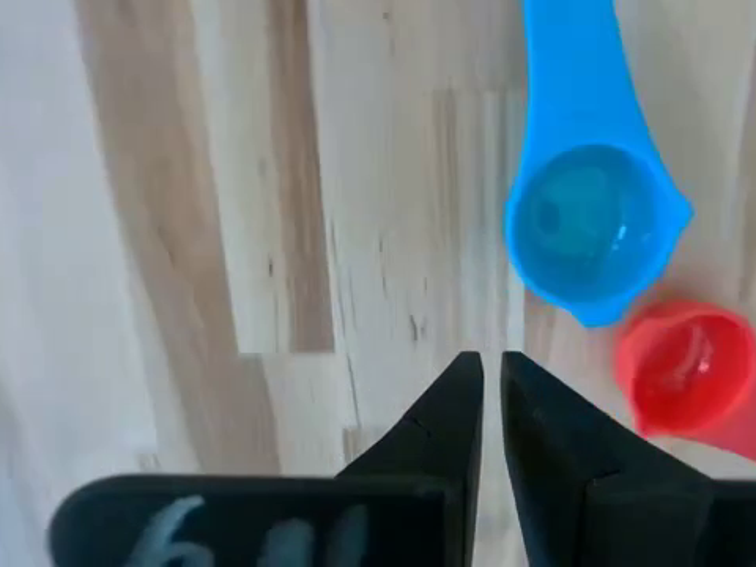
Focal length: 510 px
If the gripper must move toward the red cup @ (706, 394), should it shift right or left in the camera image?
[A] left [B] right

B

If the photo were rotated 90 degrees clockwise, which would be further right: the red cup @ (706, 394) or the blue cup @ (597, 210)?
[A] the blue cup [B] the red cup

A

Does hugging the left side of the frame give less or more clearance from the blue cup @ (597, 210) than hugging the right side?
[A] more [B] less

A

